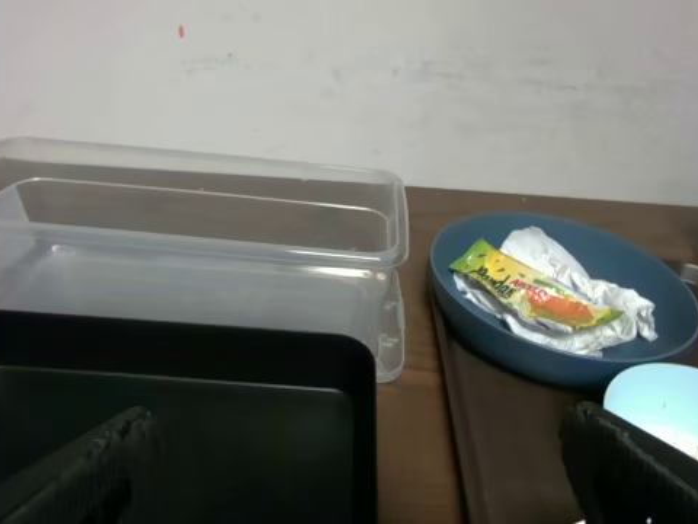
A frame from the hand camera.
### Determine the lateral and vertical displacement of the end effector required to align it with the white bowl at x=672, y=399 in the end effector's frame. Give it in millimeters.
right: 194 millimeters and down: 131 millimeters

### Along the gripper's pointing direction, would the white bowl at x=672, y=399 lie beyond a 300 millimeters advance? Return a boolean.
false

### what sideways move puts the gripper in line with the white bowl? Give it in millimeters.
right: 194 millimeters

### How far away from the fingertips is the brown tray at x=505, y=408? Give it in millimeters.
about 248 millimeters

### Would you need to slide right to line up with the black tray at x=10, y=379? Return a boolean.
false

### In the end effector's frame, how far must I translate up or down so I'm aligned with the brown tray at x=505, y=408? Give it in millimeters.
down: 153 millimeters

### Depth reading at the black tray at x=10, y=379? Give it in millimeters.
about 304 millimeters

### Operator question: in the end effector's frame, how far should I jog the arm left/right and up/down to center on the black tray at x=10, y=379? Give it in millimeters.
left: 226 millimeters and down: 129 millimeters

